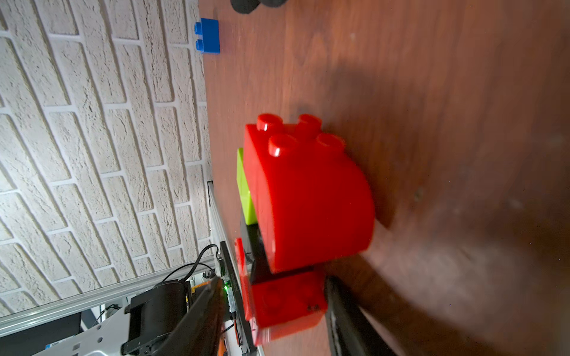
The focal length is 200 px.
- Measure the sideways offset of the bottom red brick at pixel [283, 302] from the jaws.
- Right 3 mm.
